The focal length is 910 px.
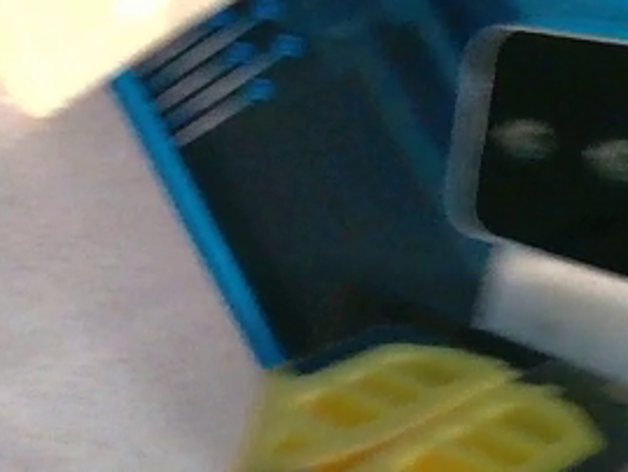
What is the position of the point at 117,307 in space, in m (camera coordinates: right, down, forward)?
(-0.128, 0.046, 0.580)

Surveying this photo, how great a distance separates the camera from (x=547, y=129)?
17.3cm

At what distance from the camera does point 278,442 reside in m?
0.13

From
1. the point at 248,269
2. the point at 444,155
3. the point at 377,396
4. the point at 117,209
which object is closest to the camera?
the point at 377,396

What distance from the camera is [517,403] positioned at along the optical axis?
150 mm

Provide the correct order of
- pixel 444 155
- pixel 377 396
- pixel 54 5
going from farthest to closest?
pixel 444 155, pixel 54 5, pixel 377 396

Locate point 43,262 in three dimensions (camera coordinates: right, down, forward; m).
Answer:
(-0.162, 0.016, 0.528)

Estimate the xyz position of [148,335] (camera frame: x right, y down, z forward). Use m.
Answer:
(-0.110, 0.066, 0.595)

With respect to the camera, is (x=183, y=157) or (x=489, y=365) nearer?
(x=489, y=365)

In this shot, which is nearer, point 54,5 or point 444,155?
point 54,5

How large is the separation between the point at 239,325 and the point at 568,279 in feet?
1.86

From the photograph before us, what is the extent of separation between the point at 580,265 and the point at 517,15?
1.875ft

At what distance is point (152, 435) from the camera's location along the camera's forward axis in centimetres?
54.4

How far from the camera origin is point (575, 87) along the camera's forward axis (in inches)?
6.65

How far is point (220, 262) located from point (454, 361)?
2.031 feet

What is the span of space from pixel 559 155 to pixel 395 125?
0.58 metres

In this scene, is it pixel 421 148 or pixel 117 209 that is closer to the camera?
pixel 117 209

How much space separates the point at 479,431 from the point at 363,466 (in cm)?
2.3

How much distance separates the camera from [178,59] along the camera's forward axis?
31.16 inches

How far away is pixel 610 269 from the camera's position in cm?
17.3

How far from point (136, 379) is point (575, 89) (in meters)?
0.44

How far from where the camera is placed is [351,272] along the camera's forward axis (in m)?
0.77

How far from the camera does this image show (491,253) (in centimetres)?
73.3
